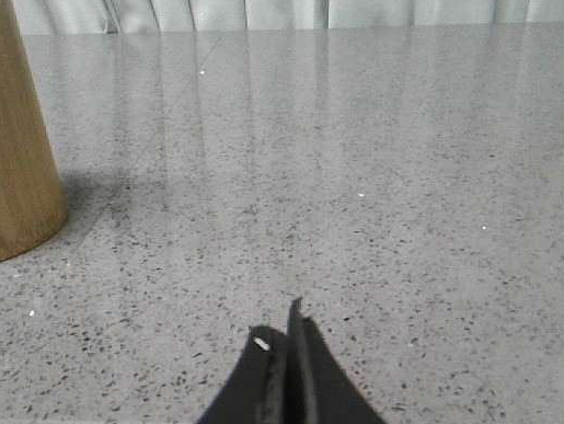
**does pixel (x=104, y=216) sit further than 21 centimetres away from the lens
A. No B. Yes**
B

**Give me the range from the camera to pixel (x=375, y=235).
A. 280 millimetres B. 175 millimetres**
A

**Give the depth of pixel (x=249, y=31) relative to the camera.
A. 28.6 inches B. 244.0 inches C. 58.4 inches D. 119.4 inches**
A

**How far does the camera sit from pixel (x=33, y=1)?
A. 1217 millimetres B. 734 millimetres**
B

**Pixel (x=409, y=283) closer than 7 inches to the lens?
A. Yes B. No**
B

